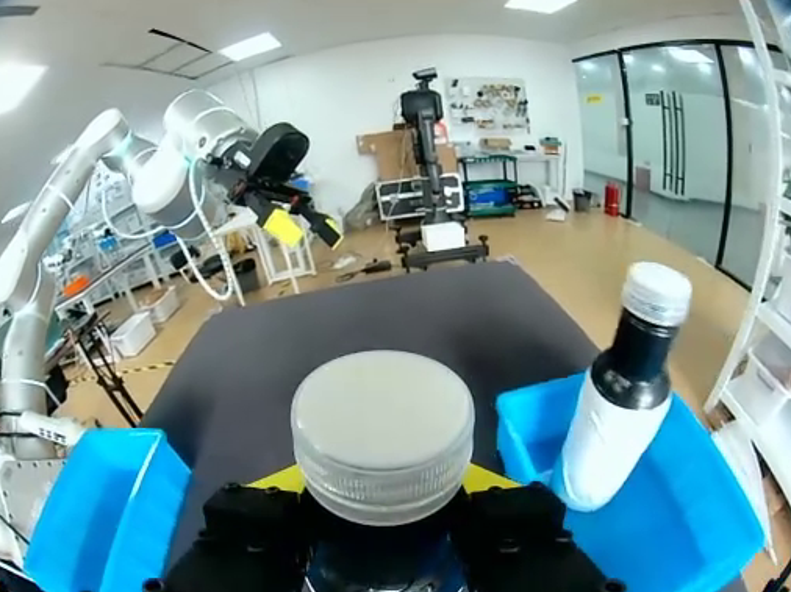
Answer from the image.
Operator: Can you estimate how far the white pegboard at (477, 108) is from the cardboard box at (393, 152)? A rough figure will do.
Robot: 132 cm
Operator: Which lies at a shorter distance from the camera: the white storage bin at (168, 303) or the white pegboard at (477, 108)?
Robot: the white storage bin
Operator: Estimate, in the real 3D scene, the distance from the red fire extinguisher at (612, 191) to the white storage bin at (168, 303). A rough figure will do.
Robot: 509 cm
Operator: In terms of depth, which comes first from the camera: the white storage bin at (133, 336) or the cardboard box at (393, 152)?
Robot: the white storage bin
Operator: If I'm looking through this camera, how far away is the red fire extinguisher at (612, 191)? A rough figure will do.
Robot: 315 cm
